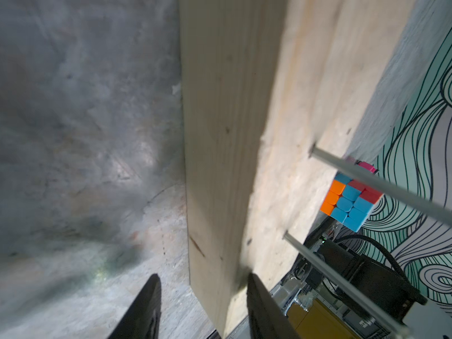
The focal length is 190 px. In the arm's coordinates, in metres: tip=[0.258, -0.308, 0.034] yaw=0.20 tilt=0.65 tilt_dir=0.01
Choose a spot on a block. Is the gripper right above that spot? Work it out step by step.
Block: at (339, 214)
Going straight down, the gripper lands at: (176, 243)
Error right in the image ≈ 0.251 m
Error up in the image ≈ -0.107 m, after correcting for the viewing angle (in raw pixels, the point is above the landing spot)
Image right, in the arm's axes = (cos(yaw), sin(yaw)) = (cos(0.20), sin(0.20)) = (0.980, 0.199)
Image up, in the arm's axes = (-sin(yaw), cos(yaw)) = (-0.199, 0.980)
Move = error right · image right + error up · image up = 0.251 · (0.980, 0.199) + (-0.107) · (-0.199, 0.980) = (0.267, -0.055) m
Target = tip + move = (0.258, -0.308) + (0.267, -0.055) = (0.525, -0.363) m
Distance to move = √(0.267² + (-0.055)²) = 0.273 m
Lined up (within 0.02 m)? 0.273 ≥ 0.02, so no
